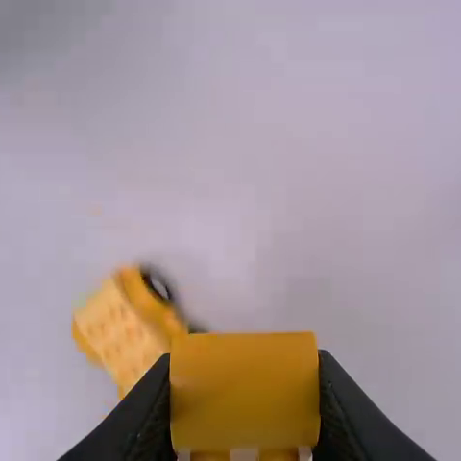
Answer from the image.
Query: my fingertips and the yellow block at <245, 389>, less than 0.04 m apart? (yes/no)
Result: Yes
